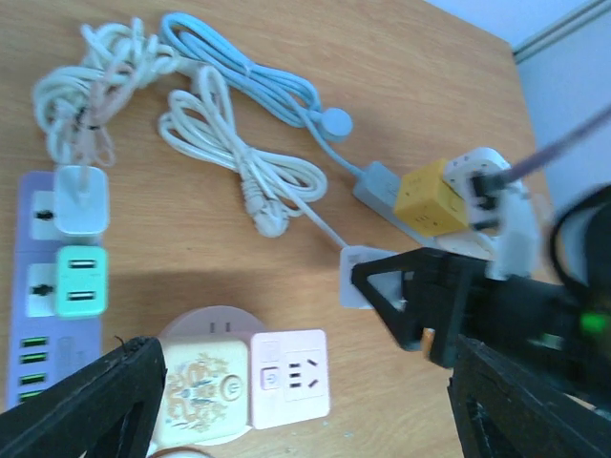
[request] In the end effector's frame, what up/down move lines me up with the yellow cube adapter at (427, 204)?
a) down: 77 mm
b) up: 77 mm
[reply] a
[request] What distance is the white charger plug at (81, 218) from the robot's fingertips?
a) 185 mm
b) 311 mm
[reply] a
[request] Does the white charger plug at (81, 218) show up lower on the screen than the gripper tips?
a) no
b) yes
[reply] a
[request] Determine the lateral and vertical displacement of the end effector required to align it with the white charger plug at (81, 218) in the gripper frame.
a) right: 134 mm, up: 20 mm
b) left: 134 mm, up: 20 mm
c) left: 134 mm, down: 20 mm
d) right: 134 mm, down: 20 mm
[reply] c
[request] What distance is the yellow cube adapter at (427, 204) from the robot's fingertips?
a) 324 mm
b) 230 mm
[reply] a
